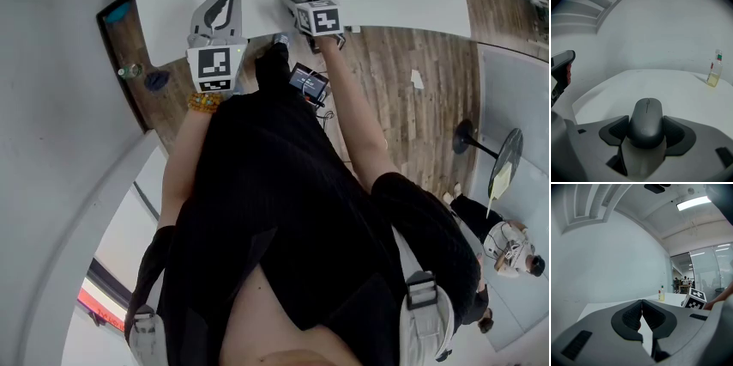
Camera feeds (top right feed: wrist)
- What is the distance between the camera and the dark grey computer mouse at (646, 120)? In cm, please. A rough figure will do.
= 7
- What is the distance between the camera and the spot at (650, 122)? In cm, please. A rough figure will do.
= 7
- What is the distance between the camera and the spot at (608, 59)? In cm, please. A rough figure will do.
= 67
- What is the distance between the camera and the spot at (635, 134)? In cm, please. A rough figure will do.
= 6
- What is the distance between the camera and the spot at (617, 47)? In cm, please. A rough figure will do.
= 54
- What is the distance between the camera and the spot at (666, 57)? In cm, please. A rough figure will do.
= 47
